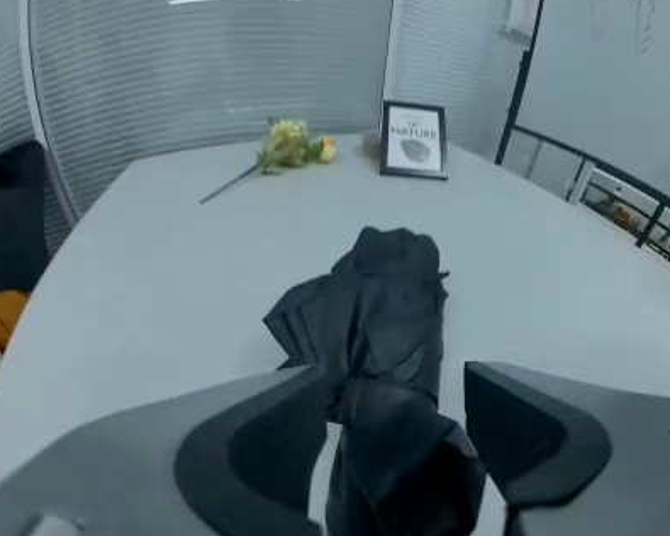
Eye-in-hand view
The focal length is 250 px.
estimated 3D distance, the point at [262, 197] to the point at [228, 36] = 52.6 cm.
camera range to the point at [565, 241] = 31.9 cm.
distance from camera to the point at [355, 50] = 63.2 cm.
distant one of the point at [216, 363], the point at [302, 126] = The point at [302, 126].
camera-nearest of the point at [262, 197] and the point at [211, 165] = The point at [262, 197].
Euclidean distance the point at [355, 50] to the point at [211, 165] = 54.8 cm.
depth reading for the point at [228, 36] = 53.1 cm.
